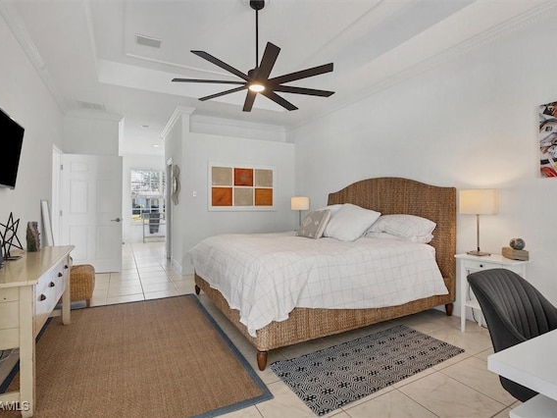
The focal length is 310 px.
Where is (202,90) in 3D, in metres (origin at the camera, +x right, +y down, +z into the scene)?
(-1.13, -1.75, 4.56)

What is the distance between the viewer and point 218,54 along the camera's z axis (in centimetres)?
370

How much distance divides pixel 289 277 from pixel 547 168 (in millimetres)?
2287

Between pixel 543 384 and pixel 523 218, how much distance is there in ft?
8.06

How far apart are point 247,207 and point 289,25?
3.18 m

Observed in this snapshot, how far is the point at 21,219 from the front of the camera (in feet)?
9.89

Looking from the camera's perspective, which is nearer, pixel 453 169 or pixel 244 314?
pixel 244 314

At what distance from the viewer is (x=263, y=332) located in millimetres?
2140

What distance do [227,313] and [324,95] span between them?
2171 mm

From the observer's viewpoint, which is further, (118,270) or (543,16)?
(118,270)

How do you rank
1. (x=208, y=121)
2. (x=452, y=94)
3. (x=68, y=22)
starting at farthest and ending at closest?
(x=208, y=121) → (x=452, y=94) → (x=68, y=22)

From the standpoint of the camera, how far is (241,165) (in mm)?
5556

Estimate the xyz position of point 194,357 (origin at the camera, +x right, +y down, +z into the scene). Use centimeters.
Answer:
(-64, 112, 233)

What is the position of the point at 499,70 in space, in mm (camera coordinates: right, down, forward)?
(2028, -1273, 2852)

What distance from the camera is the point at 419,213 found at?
3.49m

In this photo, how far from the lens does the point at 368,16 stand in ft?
9.83

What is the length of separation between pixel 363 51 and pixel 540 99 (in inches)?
68.3

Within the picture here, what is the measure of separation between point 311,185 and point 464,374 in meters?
3.86

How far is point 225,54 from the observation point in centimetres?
370

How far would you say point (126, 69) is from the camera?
4015 millimetres

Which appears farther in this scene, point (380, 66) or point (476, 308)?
point (380, 66)

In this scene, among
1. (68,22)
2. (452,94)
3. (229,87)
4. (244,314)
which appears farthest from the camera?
(229,87)

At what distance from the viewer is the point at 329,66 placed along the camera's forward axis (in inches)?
96.9
